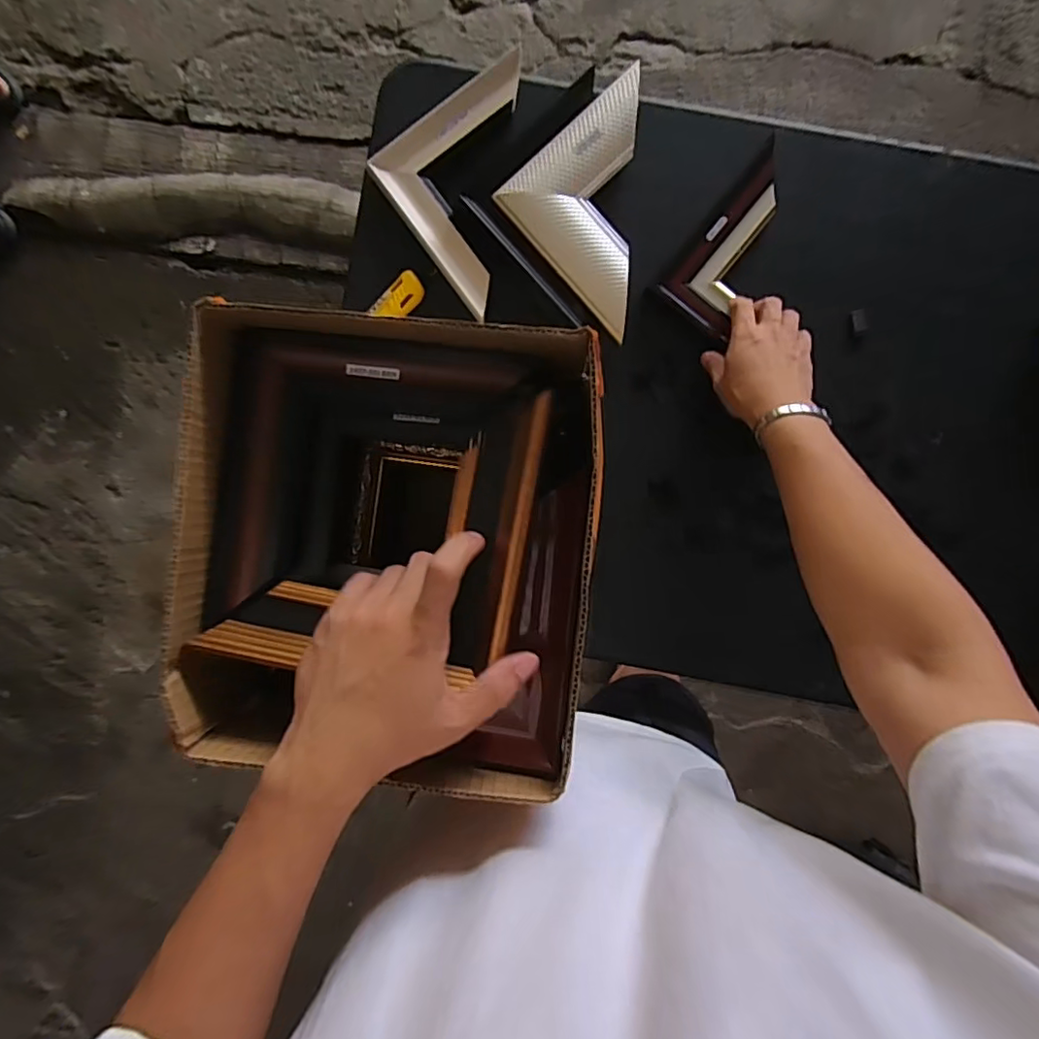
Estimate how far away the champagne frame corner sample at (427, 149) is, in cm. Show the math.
Edges: (517, 45), (477, 322)
True size: about 29.2 cm
Size in the image = sqrt((517 - 477)^2 + (322 - 45)^2) = 280 px
Focal length: about 580 px
Distance from the camera = focal length * true size / size in the image = 580 * 29.2 / 280 = 60.5 cm
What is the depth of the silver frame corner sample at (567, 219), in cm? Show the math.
Edges: (636, 61), (620, 343)
True size: about 28.7 cm
Size in the image = sqrt((636 - 620)^2 + (343 - 61)^2) = 282 px
Distance from the camera = focal length * true size / size in the image = 580 * 28.7 / 282 = 59.0 cm
